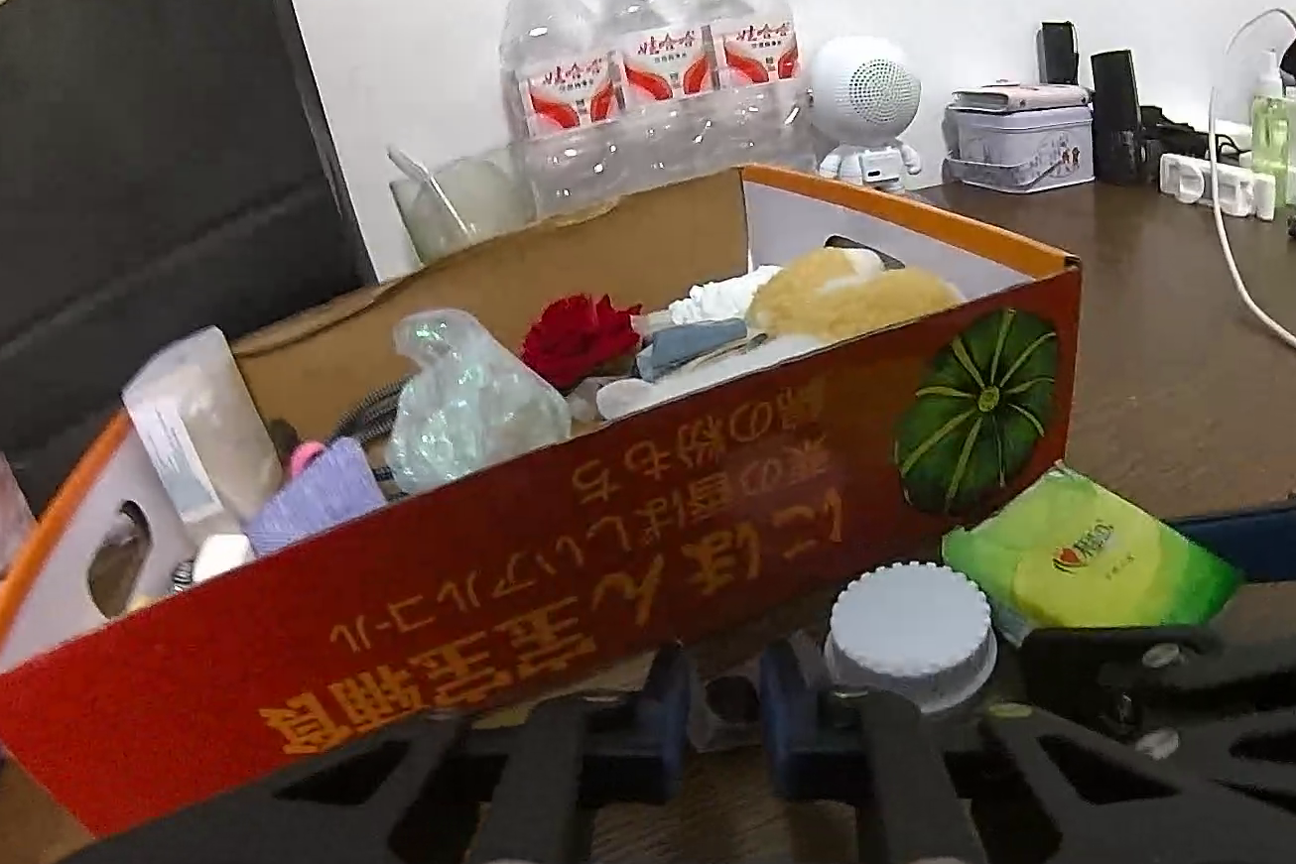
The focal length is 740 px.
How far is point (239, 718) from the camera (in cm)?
14.0
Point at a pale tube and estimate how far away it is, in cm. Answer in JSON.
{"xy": [200, 423], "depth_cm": 24.5}
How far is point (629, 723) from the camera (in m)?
0.10
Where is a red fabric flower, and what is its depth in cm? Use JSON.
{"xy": [583, 338], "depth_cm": 31.0}
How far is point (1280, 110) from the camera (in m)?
0.40
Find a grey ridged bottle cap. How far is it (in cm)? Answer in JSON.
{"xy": [910, 641], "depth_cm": 15.6}
